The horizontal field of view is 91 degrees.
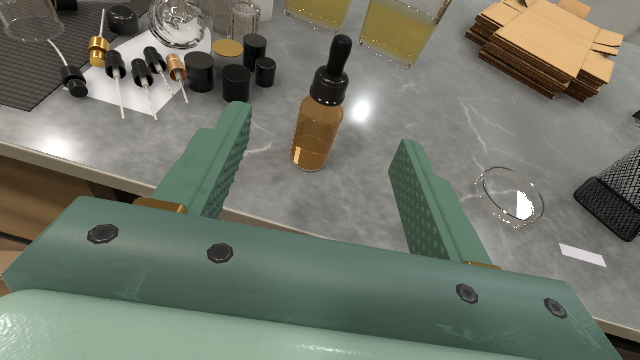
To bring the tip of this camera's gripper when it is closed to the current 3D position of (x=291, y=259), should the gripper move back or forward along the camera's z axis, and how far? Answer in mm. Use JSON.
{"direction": "back", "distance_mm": 90}

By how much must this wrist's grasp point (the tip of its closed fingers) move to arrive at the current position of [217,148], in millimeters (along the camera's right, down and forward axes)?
(-37, 9, -45)

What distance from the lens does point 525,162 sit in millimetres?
345

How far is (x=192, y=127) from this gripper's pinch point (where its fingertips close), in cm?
16.2

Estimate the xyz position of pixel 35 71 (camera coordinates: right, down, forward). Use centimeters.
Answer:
(-23.8, -9.1, 26.3)

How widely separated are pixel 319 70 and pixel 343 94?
0.023m

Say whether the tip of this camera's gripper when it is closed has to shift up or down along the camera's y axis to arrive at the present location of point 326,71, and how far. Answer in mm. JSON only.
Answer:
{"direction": "up", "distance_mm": 52}

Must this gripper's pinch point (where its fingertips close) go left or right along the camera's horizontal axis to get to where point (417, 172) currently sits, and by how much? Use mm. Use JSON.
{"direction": "right", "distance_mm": 37}

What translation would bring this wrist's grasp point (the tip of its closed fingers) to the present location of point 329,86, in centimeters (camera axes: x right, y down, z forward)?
(0.4, -4.1, 5.3)

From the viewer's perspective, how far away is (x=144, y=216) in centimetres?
6.2

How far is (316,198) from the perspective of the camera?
0.829 feet

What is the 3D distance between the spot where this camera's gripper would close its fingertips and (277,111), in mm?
165

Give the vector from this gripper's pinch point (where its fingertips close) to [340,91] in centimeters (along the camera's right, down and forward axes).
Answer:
(1.1, -4.0, 5.8)

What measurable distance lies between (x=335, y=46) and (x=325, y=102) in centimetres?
3.7

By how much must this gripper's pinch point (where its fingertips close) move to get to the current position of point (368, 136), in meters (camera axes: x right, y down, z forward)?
(0.046, -0.024, 0.160)

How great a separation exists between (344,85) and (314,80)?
0.067ft

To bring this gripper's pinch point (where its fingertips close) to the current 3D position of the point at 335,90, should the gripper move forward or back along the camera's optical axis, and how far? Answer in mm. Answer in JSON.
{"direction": "forward", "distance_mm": 56}

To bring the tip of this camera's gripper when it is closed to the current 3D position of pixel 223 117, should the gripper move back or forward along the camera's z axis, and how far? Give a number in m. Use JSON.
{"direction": "back", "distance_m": 0.026}

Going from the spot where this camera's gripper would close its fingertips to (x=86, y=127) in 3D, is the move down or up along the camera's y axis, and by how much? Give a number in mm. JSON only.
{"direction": "up", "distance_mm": 21}

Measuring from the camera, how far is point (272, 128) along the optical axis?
28.8 cm
